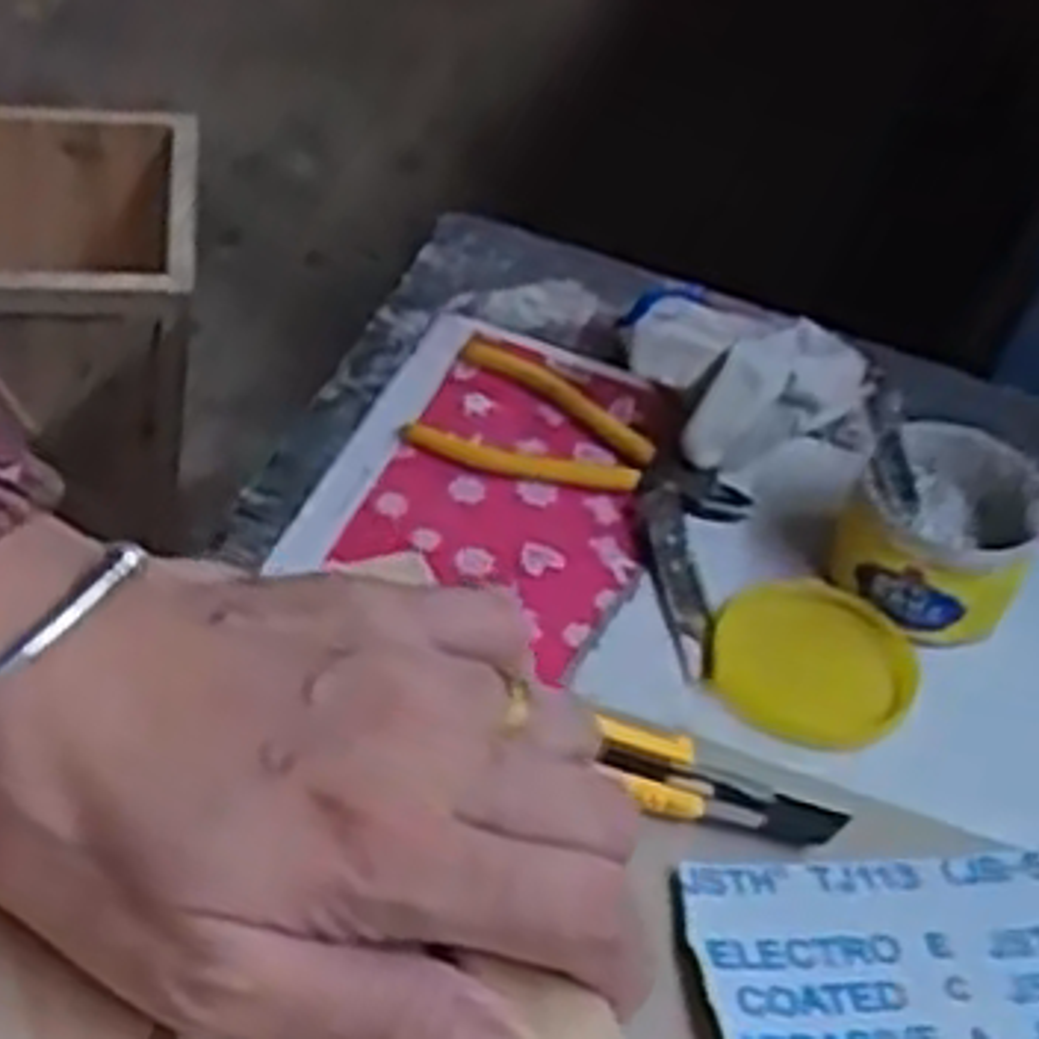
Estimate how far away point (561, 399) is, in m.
0.750
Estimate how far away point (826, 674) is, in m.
0.667
